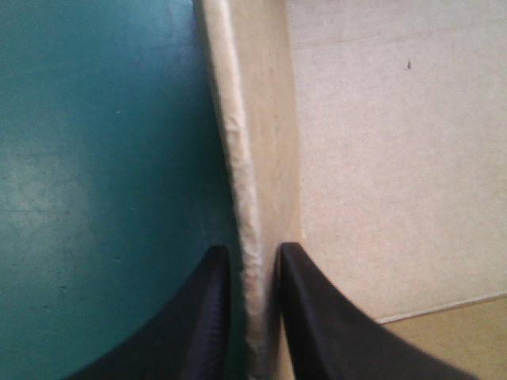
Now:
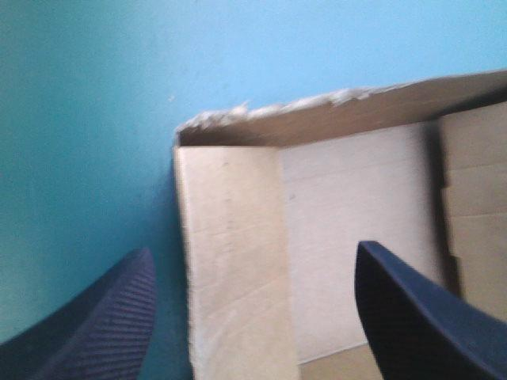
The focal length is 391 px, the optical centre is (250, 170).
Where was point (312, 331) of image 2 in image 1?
[407, 279]
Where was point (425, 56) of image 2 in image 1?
out of view
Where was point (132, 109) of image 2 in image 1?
out of view
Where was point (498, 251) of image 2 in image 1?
out of view
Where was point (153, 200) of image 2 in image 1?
[160, 81]
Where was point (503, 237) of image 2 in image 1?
out of view
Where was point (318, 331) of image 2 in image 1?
[415, 279]
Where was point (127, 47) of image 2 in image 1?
out of view
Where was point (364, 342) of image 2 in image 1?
[482, 293]
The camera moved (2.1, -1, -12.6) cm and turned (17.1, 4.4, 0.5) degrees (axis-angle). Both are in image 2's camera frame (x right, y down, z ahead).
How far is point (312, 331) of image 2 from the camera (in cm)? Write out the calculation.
In image 1: (407, 279)
Lens distortion: small
With the camera's turn undone = (407, 279) rotated by (-17.1, -4.4, -0.5) degrees = (394, 413)
Disparity in x = 394 − 312 = 82 px
Pixels from centre = 394 − 250 = 144 px
Depth = (focal length × move right − pixels from centre × move ahead) / disparity = (391 × 2.1 − 144 × (-12.6)) / 82 = (821.1 − (-1814.4)) / 82 = 2635.5 / 82 = 32.1 cm
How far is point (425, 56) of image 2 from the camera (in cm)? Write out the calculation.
In image 1: out of view, so can't triangulate
Depth by eye ≈ 35.2 cm
